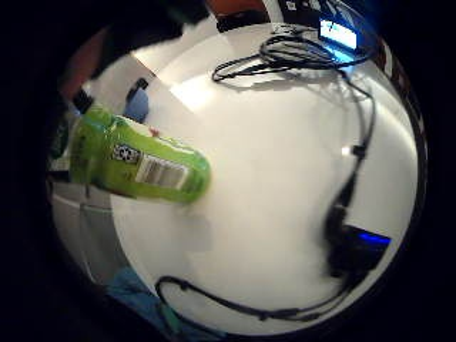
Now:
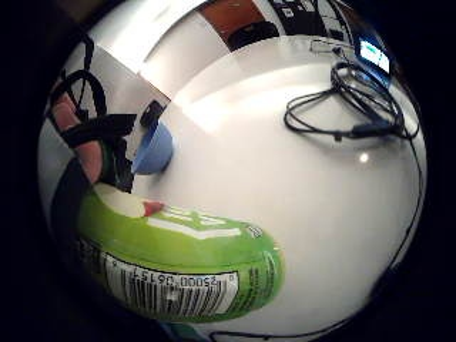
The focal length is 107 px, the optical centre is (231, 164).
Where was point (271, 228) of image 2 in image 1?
[186, 133]
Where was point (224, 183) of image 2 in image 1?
[171, 117]
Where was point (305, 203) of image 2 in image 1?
[207, 116]
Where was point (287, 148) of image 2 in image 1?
[207, 91]
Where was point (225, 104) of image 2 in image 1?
[187, 75]
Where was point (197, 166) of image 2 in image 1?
[160, 113]
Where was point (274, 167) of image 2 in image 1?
[197, 102]
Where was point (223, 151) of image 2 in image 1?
[175, 101]
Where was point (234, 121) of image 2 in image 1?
[187, 84]
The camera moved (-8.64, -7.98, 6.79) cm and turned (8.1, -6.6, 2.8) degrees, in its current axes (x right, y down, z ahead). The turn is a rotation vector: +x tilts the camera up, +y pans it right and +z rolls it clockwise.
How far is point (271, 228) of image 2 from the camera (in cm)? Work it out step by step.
In image 1: (186, 133)
Lens distortion: too large to triangulate
Estimated depth ≈ 8.7 cm
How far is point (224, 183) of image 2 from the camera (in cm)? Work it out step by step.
In image 1: (171, 117)
Lens distortion: too large to triangulate
Estimated depth ≈ 12.8 cm
